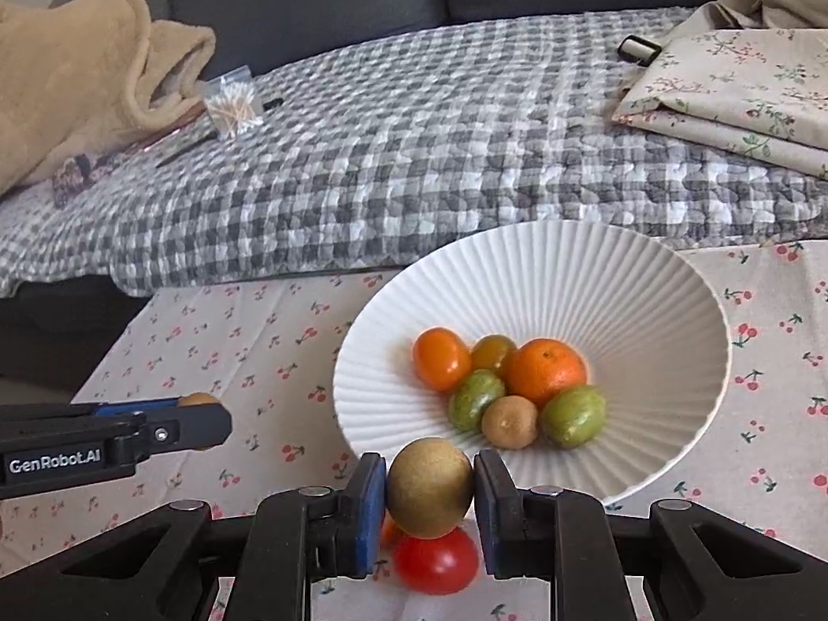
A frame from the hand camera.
[INFO] distance camera to the red tomato at (445, 563): 247 millimeters
[INFO] Euclidean the white ribbed plate at (607, 289)–the red tomato at (445, 563): 191 millimeters
[INFO] object width the small tan fruit at (510, 421): 28 millimeters
[INFO] camera depth of the white ribbed plate: 347 millimeters
